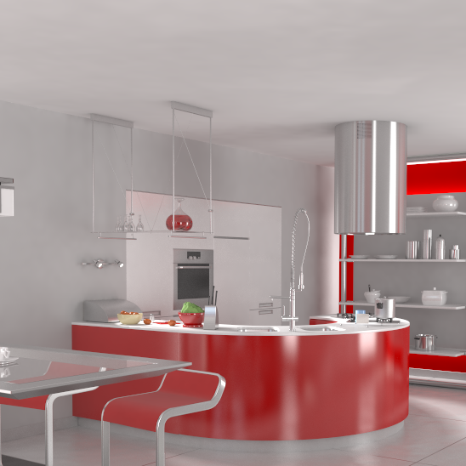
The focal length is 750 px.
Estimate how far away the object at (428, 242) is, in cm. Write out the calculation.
Edge pixels: (427, 229), (426, 259)
Real span ≈ 33.9 cm
Apparent span = √((427 - 426)² + (259 - 229)²) = 30 px
Distance = focal length · real span / apparent span = 750 · 33.9 / 30 = 847.5 cm
